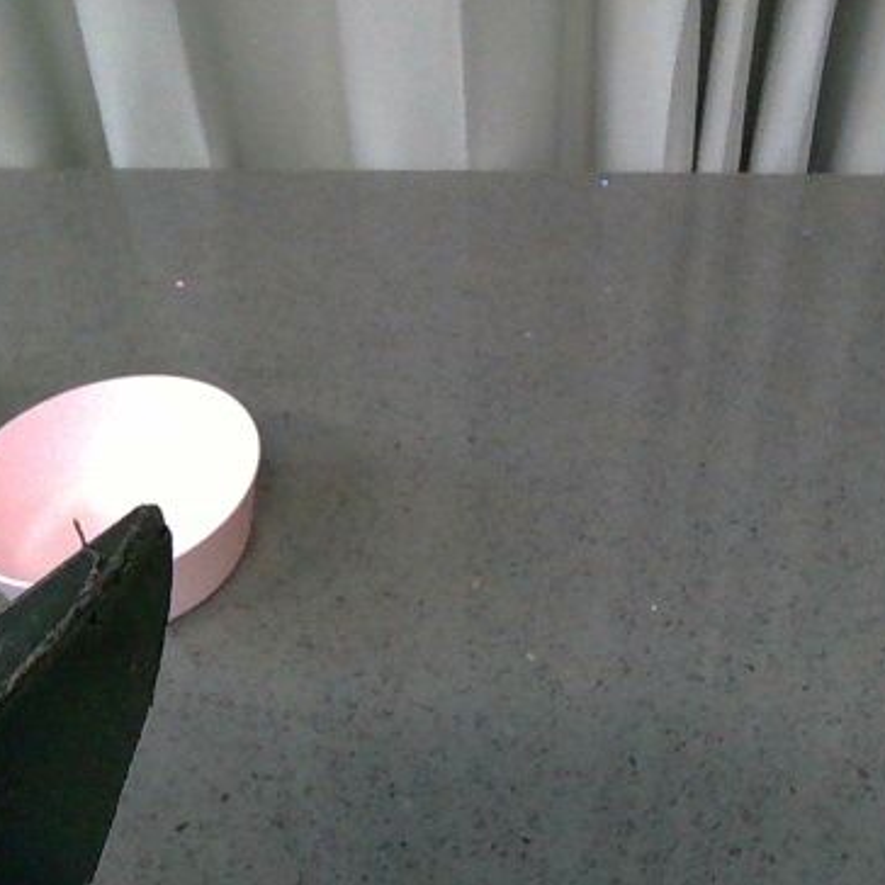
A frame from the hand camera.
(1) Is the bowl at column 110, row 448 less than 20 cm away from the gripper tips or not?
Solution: No.
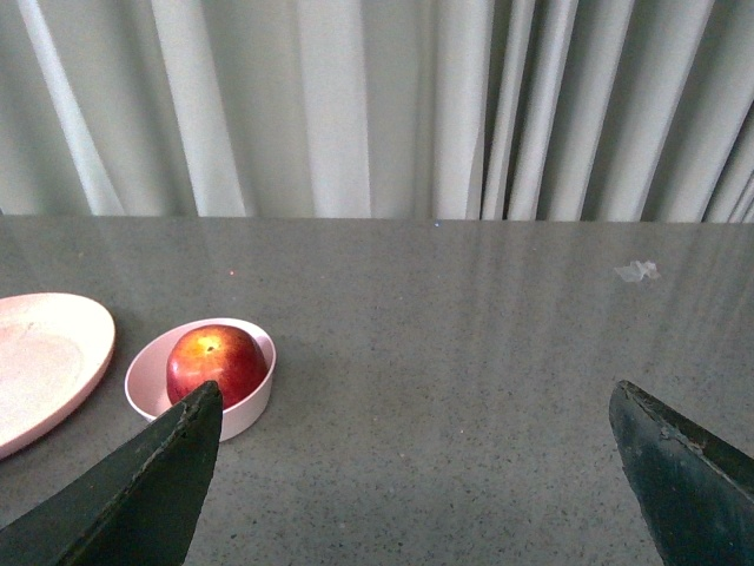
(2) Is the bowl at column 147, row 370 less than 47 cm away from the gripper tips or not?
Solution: Yes.
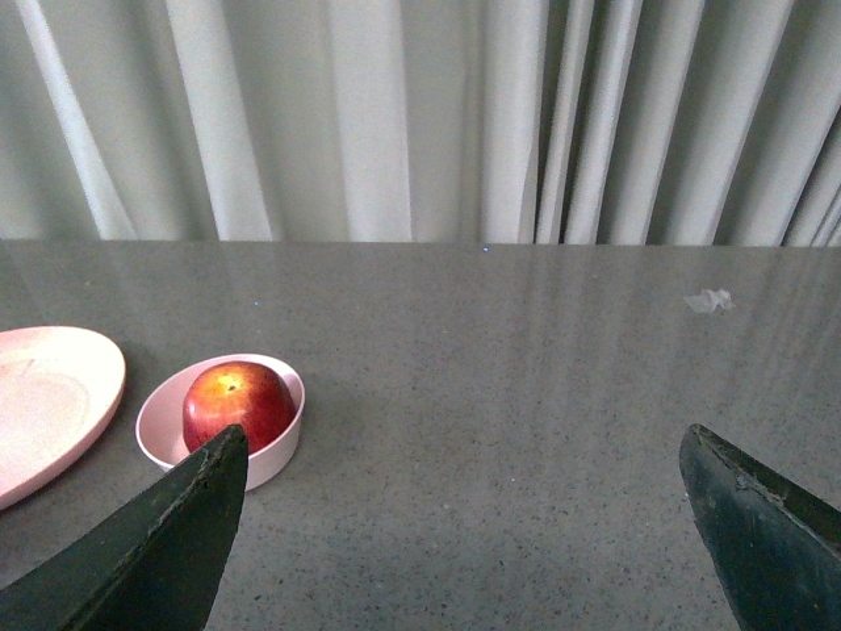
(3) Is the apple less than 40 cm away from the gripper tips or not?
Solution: Yes.
